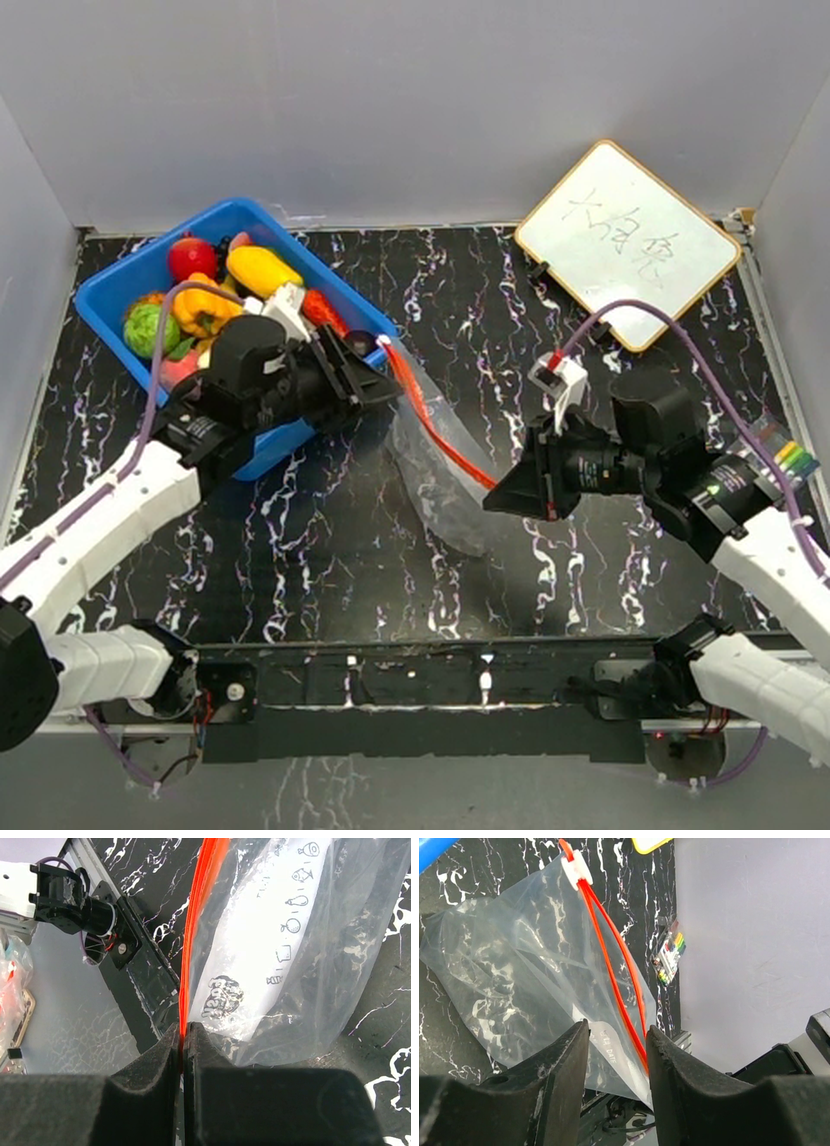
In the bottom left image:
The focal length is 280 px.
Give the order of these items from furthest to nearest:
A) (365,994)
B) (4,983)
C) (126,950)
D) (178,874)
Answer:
(4,983) → (126,950) → (178,874) → (365,994)

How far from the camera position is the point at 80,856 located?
2.079 ft

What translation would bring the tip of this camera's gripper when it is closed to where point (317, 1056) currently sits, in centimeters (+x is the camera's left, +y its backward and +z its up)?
(-12.9, -14.7, -5.0)

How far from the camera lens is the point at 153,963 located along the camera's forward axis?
457 millimetres

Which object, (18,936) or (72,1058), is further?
(18,936)

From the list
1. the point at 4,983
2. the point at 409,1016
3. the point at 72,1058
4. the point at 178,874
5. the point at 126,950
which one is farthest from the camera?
the point at 4,983

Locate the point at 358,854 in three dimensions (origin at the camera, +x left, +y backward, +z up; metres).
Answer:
(-0.157, -0.287, 0.142)

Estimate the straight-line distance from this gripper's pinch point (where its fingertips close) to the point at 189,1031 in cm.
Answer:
2.4

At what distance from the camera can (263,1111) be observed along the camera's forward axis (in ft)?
0.101

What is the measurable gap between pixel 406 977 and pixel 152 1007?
0.332 meters

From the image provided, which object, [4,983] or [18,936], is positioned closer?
[4,983]

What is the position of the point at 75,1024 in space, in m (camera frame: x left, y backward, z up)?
(0.272, -0.575, -0.067)

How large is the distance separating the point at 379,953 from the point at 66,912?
1.376 ft

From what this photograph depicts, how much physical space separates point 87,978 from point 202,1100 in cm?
58.7

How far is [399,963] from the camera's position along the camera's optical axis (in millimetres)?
263

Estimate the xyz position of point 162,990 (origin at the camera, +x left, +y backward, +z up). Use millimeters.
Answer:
(69, -439, 2)

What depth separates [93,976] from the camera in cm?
55.1

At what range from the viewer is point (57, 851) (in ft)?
2.215

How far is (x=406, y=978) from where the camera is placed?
25.9 cm

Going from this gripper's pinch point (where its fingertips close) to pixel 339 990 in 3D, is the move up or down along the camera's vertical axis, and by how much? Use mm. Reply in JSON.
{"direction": "up", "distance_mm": 21}

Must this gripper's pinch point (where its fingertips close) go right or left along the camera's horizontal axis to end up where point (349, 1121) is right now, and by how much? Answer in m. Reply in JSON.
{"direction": "right", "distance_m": 0.027}

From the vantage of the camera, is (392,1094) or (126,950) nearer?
(392,1094)

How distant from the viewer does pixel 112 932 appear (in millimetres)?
511

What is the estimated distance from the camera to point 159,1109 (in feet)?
0.158

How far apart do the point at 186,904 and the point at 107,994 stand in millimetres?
227

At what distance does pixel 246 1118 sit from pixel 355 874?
0.324 m

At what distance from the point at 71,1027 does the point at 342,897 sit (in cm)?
54.5
